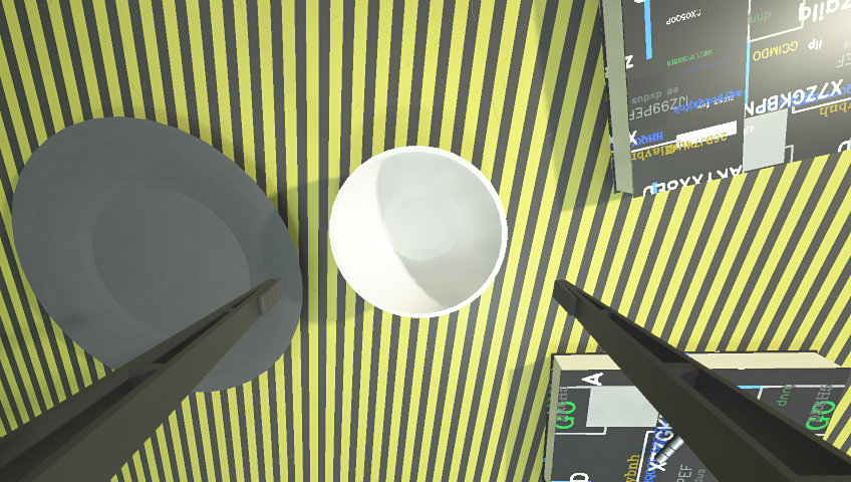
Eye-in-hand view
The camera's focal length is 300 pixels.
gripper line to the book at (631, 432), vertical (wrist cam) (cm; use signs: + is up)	-16.7
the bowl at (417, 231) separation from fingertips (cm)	10.7
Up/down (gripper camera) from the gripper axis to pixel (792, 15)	up
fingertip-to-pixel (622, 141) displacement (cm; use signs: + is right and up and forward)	[12.8, 5.6, 9.1]
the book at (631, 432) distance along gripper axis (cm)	7.7
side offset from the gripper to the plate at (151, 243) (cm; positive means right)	-21.0
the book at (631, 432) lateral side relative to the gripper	right
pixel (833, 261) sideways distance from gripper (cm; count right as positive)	29.8
